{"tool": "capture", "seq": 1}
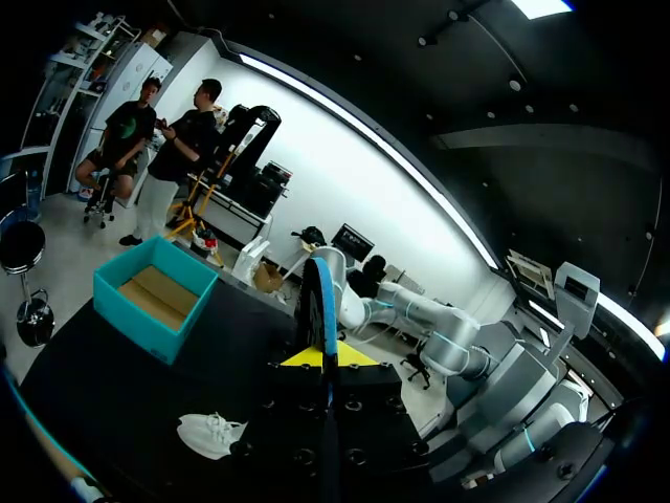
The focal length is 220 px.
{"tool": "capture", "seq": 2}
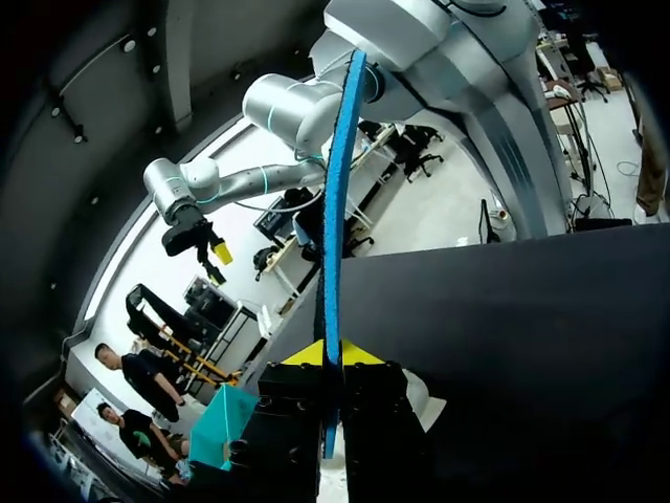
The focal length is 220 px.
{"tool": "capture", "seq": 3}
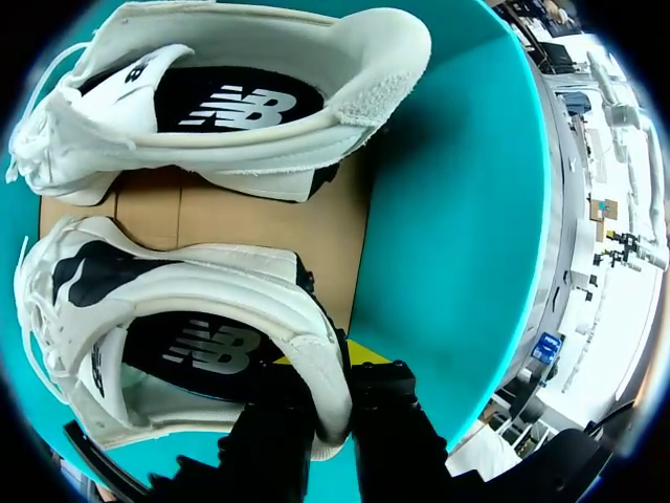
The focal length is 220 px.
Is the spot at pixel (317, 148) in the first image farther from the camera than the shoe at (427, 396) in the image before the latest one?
yes
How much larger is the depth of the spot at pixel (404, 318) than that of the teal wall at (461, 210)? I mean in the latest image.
0.03 meters
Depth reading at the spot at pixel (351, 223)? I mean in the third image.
0.17 meters
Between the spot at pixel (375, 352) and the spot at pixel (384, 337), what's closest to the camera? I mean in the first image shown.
the spot at pixel (375, 352)
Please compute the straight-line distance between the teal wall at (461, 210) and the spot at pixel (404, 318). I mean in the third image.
0.07 meters
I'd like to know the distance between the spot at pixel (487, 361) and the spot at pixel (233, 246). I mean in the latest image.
0.15 meters
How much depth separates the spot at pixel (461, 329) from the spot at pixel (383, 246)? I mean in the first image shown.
3.03 meters
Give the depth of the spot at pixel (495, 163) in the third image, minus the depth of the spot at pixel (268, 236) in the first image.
-3.09 meters
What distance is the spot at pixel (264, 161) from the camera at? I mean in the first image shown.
2.79 meters
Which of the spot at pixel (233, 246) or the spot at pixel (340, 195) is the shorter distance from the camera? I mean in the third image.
the spot at pixel (233, 246)
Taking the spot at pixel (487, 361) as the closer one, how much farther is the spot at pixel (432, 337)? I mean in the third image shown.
0.03 meters
